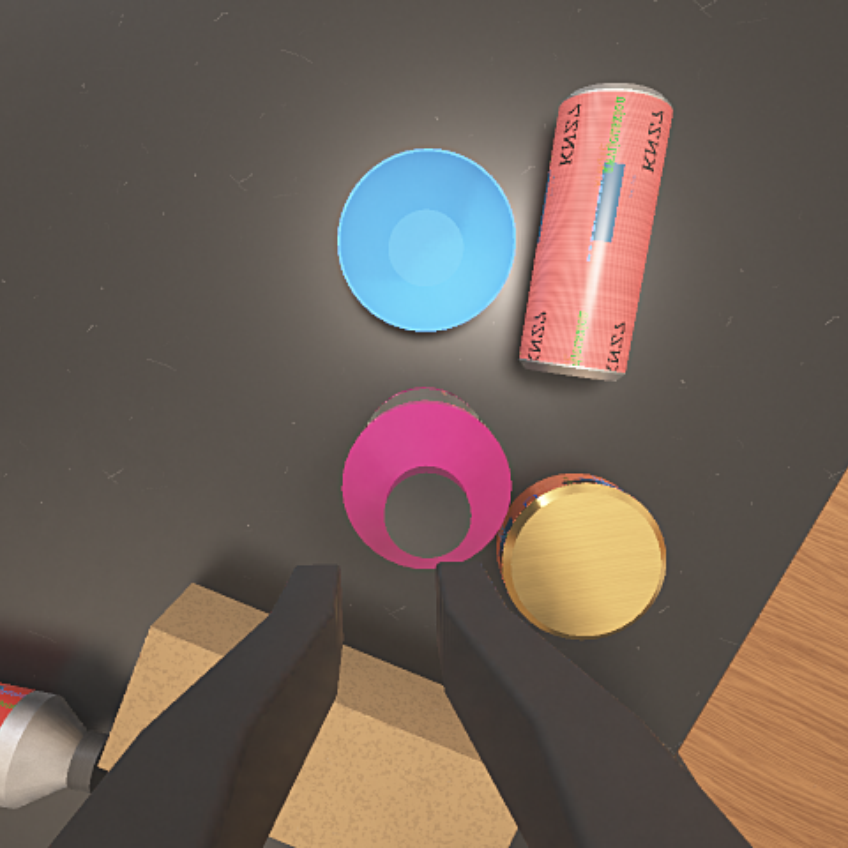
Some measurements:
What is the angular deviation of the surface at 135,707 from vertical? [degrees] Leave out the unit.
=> 90
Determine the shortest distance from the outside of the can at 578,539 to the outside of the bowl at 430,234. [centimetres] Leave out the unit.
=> 10
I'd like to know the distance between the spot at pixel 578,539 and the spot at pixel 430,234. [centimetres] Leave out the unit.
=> 18
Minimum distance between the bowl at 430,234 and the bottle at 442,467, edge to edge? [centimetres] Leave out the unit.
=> 3
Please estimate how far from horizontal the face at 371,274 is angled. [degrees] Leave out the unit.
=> 41
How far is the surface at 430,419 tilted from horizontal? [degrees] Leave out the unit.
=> 53
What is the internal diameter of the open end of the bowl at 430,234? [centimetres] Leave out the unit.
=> 9
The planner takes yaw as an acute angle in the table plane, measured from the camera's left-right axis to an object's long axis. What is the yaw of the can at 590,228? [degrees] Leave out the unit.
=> 82
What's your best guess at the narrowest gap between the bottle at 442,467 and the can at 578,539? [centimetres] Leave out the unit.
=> 2
